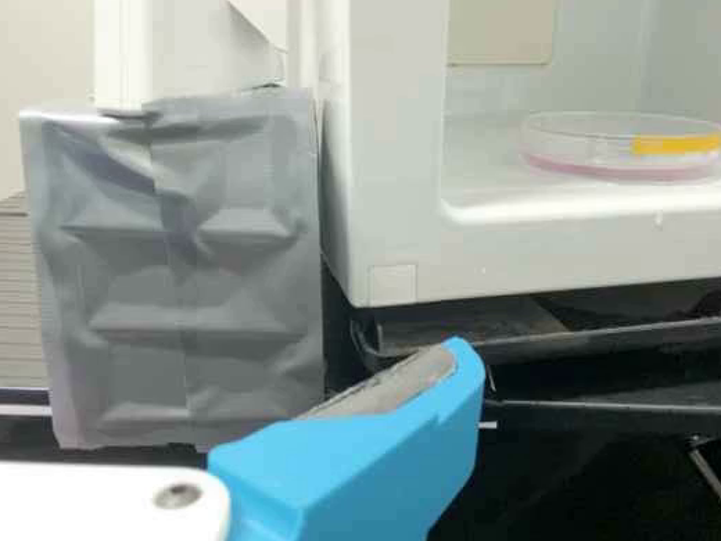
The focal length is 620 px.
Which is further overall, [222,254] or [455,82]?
[455,82]

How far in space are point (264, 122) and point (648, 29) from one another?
0.408m

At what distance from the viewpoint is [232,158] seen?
0.215 m

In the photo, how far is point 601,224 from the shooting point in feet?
0.814

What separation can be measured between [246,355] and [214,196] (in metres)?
0.060

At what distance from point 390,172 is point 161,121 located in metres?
0.079

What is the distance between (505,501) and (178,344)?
30.2 centimetres

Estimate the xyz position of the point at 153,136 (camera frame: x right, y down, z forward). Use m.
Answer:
(-0.069, -0.045, 0.211)

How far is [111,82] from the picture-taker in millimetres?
206

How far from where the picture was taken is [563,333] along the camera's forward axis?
9.54 inches

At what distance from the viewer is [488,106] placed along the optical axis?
507 millimetres

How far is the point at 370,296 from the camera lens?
0.239 meters

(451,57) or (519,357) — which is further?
(451,57)

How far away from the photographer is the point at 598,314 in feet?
0.875

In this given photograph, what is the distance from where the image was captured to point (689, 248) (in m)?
0.257

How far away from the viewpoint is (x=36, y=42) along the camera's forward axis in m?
0.619

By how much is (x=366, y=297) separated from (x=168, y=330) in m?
0.074

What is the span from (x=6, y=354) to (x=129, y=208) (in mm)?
125

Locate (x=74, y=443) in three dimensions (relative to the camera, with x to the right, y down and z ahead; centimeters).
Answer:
(-11.1, 6.7, 24.5)

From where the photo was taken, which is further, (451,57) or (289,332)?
(451,57)

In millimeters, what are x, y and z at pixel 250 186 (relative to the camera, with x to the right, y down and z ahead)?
(-38, -29, 217)
